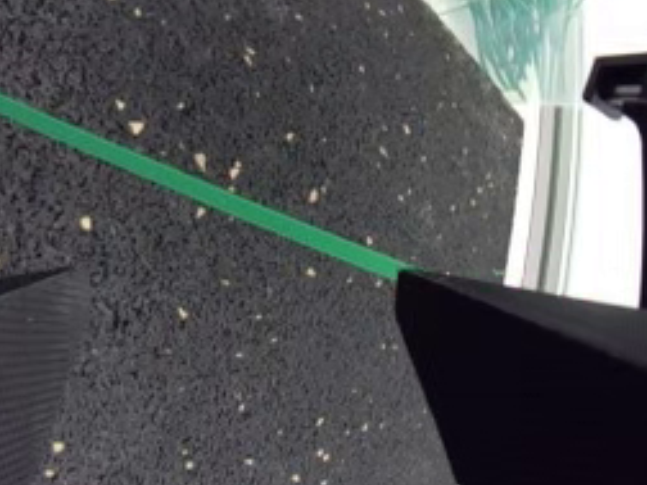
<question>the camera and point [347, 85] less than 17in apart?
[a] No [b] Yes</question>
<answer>[b]</answer>
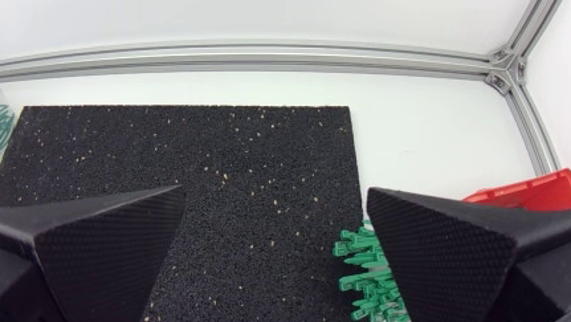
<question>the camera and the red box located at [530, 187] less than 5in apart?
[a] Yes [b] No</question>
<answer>[b]</answer>
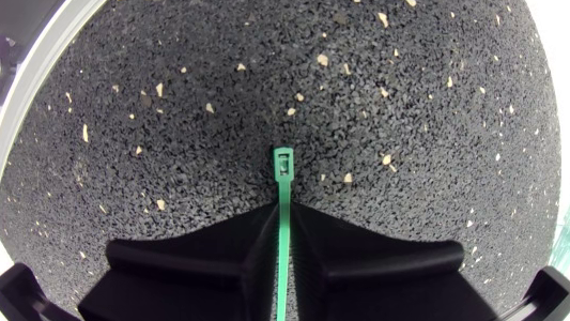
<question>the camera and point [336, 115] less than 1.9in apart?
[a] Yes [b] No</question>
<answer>[b]</answer>
